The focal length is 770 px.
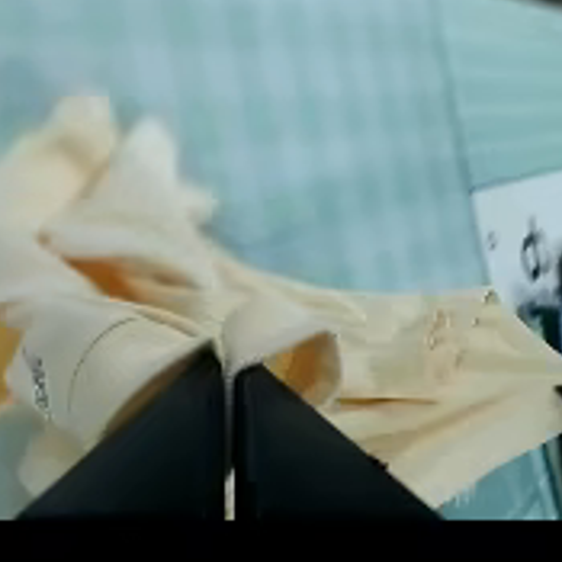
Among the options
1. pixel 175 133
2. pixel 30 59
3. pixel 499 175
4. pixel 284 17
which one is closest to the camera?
pixel 30 59

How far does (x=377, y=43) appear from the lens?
2.587ft

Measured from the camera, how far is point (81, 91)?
0.481 meters

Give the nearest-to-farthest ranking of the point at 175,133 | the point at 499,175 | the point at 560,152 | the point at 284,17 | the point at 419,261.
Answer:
the point at 175,133 < the point at 284,17 < the point at 419,261 < the point at 499,175 < the point at 560,152

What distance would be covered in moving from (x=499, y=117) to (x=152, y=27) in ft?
2.017

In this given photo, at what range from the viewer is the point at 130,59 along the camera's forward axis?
516mm

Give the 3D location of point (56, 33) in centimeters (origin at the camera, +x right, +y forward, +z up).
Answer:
(-13.9, 46.9, 15.4)

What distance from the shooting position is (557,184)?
45.90 inches

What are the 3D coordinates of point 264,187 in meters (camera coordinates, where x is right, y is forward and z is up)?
(-0.013, 0.621, 0.075)

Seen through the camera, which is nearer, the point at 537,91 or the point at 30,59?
the point at 30,59

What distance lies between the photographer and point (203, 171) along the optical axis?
56.5 cm

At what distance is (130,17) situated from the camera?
519 millimetres

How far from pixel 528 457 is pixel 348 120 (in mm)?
485

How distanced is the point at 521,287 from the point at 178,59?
2.047 ft

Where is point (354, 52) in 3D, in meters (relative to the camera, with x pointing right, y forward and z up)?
(0.072, 0.750, 0.222)

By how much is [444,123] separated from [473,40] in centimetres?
16.4

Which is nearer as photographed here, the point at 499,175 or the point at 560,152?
the point at 499,175

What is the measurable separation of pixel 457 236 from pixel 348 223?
22.0cm

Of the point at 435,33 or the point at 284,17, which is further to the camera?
the point at 435,33

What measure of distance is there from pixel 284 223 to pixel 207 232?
98 mm

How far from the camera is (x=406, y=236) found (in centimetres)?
79.4

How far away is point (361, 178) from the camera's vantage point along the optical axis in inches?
29.05

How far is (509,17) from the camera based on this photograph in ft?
3.570
